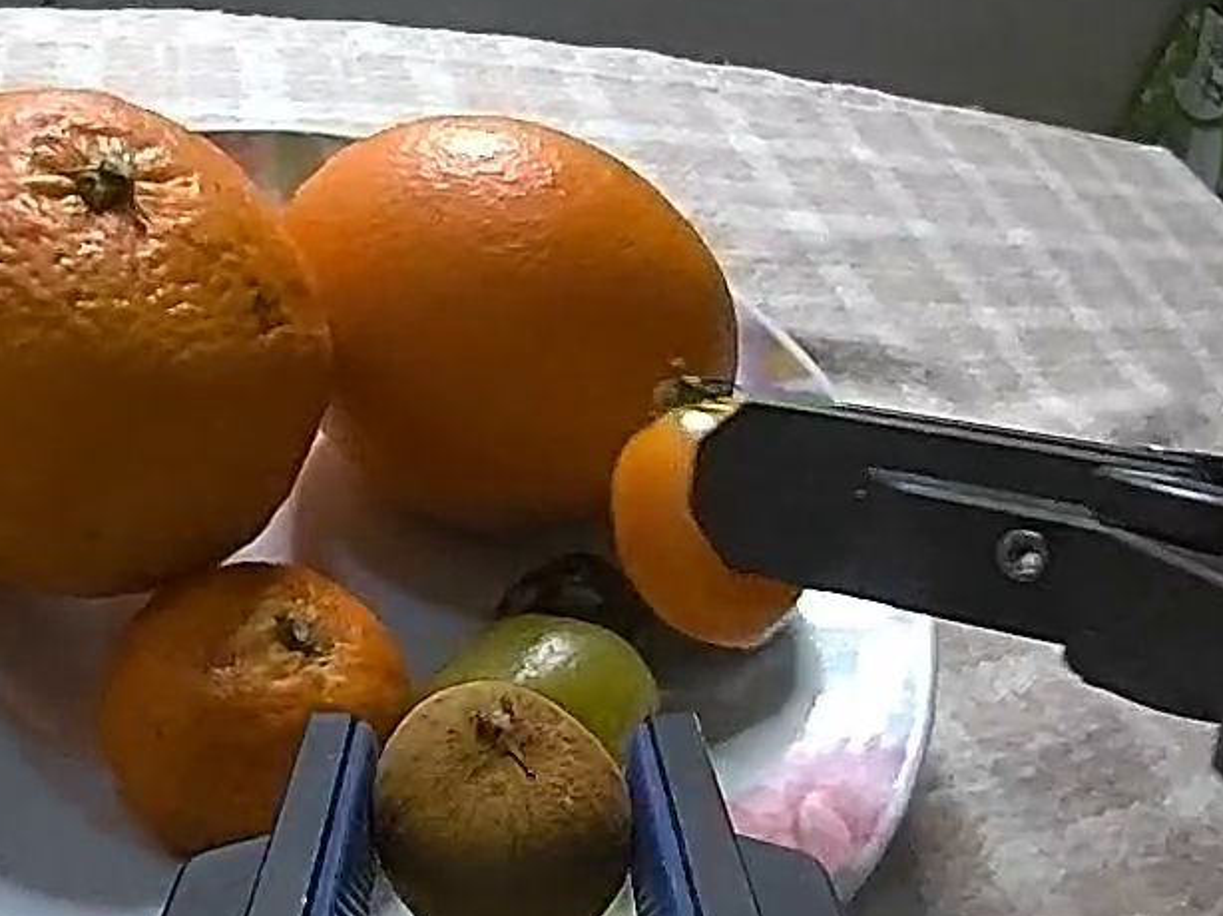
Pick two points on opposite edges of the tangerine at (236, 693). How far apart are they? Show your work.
Real size ~ 3.8 cm
Endpoints: (118, 791), (354, 596)
Size in the image = sqrt((354 - 118)**2 + (791 - 596)**2) = 306 px
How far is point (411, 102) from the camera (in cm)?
32.1
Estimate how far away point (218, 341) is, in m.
0.138
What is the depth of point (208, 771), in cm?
13.5
